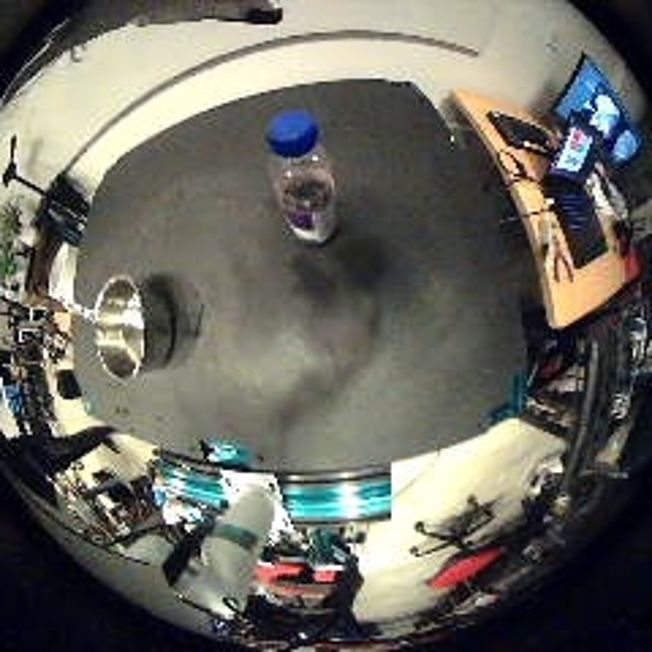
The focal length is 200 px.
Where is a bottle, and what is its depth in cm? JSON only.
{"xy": [302, 177], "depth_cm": 19.4}
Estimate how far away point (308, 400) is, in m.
0.317
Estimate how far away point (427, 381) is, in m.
0.346
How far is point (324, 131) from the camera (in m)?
0.396
